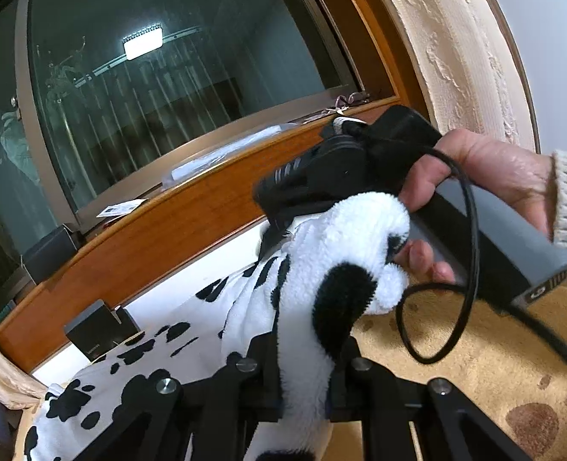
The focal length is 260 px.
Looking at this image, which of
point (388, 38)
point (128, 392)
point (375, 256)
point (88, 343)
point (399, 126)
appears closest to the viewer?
point (375, 256)

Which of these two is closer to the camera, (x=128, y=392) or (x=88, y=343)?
(x=128, y=392)

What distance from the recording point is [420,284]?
0.107 m

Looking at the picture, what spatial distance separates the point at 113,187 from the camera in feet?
1.388

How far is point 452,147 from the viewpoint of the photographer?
0.112 meters

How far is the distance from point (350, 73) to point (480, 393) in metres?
0.681

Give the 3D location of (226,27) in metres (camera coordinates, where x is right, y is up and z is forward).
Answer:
(-0.142, 0.476, 0.468)

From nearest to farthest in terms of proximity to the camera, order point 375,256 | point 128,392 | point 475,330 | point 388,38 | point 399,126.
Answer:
point 375,256 < point 399,126 < point 475,330 < point 128,392 < point 388,38

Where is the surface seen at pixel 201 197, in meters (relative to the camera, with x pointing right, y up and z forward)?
(-0.125, 0.050, 0.385)

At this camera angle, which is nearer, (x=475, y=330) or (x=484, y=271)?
(x=484, y=271)

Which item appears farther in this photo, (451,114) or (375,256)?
(451,114)

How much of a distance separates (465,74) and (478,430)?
2.086ft

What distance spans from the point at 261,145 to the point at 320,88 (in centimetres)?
29.1

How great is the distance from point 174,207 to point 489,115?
66.5 centimetres

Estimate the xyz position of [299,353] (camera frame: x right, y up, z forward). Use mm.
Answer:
(5, -39, 77)

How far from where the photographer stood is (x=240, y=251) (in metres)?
0.429

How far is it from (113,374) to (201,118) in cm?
48.5

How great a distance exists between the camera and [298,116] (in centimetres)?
51.8

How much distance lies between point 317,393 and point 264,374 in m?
0.018

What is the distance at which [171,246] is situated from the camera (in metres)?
0.380

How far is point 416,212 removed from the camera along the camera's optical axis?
11.8 centimetres

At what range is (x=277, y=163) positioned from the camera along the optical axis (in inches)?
16.63

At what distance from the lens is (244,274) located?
30.2 centimetres
